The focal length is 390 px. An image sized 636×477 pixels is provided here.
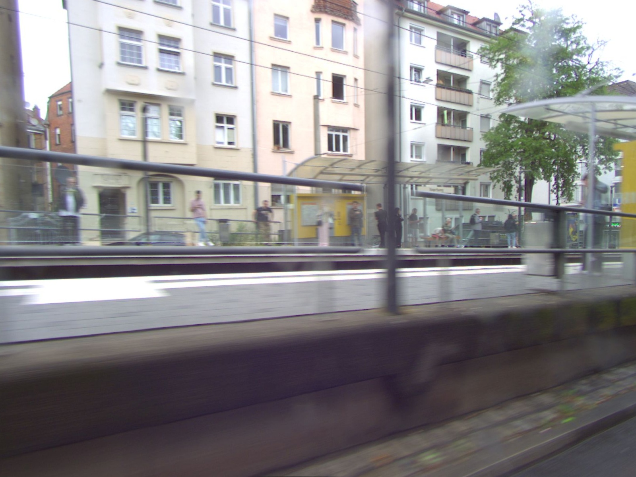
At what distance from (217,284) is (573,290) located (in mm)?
3518

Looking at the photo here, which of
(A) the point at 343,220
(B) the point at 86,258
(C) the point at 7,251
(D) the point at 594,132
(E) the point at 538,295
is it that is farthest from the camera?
(A) the point at 343,220

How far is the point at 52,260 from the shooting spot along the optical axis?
367 inches

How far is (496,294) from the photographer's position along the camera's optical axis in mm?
3590

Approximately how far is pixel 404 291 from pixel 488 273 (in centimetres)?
225

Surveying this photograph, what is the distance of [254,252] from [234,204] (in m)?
12.0

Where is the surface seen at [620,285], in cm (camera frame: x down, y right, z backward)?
(50, 338, -455)

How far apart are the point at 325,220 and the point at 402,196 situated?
11.2m

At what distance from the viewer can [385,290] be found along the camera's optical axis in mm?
2849

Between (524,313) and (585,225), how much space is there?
354cm

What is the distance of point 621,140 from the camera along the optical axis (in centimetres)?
594

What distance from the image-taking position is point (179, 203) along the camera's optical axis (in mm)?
21516

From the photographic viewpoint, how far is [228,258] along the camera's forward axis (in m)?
11.7

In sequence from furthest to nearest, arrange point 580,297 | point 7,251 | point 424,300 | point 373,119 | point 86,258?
point 86,258
point 7,251
point 580,297
point 424,300
point 373,119

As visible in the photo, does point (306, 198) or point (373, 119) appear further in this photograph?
point (306, 198)

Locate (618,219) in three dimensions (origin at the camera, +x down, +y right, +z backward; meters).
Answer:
(-0.27, 4.40, -5.97)

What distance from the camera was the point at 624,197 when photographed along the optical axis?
232 inches

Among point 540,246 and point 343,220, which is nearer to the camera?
point 540,246

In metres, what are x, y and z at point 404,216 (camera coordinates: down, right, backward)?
(-0.16, 0.65, -2.99)

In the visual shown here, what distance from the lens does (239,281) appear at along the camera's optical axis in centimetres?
359

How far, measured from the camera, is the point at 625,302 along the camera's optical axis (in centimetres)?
457

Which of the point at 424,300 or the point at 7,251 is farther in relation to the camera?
the point at 7,251

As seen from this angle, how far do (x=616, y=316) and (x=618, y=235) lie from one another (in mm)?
1656
